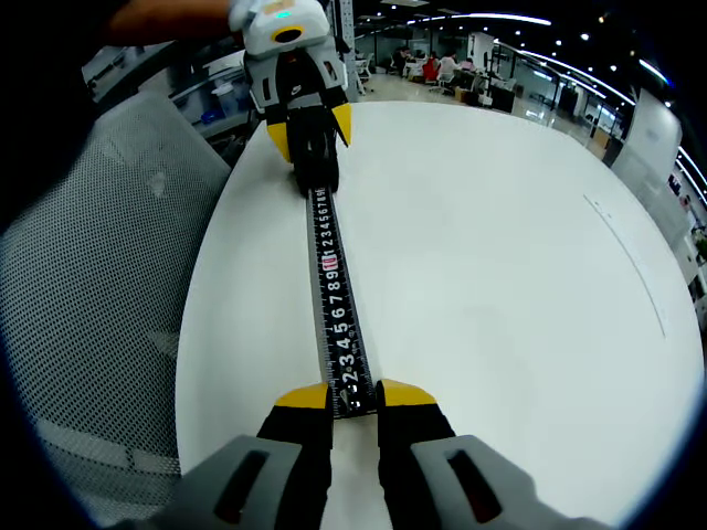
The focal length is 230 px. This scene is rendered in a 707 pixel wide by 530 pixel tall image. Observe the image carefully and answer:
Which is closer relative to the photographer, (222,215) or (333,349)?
(333,349)

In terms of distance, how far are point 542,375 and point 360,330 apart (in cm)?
13.7

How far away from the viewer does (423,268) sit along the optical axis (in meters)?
0.174

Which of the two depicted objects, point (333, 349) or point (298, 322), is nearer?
point (333, 349)

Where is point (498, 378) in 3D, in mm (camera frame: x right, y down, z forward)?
(92, 69, 120)

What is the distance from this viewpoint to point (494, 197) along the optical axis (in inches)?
8.97

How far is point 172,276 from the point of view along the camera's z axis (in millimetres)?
184

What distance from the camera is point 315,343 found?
0.143 m

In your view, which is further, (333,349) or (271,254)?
(271,254)

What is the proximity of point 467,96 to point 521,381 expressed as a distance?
4489mm

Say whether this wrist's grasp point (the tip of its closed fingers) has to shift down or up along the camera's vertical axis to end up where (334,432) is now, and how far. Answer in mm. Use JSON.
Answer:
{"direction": "down", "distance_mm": 29}

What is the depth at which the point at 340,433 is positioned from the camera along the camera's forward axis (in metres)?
0.110

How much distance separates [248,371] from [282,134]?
0.217 metres

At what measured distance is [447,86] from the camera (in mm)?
3115

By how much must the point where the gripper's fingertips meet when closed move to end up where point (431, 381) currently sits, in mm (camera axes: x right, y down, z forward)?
(41, 4, -1)

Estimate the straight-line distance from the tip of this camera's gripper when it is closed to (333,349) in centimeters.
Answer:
2.5

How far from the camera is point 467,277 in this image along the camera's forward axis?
167 mm

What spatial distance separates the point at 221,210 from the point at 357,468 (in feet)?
0.922

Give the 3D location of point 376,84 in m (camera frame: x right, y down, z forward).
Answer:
(0.382, -3.779, 3.554)

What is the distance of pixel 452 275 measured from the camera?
16.9 centimetres

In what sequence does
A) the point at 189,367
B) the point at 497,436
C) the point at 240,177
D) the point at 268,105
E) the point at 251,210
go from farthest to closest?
the point at 240,177 > the point at 251,210 > the point at 268,105 > the point at 189,367 > the point at 497,436

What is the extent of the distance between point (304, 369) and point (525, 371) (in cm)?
14.9

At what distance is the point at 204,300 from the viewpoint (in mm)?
165

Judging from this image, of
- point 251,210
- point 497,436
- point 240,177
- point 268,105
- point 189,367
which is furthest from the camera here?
point 240,177

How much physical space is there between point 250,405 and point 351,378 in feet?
0.228

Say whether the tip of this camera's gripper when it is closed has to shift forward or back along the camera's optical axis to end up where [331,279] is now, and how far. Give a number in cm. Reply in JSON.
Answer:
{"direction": "forward", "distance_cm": 3.2}

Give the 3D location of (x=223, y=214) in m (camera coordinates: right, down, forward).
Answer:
(-0.152, -0.066, 0.230)
